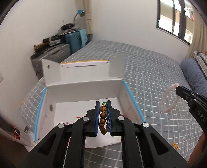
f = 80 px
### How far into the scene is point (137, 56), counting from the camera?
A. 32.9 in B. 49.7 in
A

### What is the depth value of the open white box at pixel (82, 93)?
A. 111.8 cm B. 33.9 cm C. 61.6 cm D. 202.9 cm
B

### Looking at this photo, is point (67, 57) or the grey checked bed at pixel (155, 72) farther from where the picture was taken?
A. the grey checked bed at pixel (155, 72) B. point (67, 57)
B

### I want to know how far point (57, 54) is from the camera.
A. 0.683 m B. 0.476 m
A

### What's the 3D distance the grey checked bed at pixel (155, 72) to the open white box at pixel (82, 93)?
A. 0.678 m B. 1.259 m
A

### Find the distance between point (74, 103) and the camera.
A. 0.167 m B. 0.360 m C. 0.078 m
B

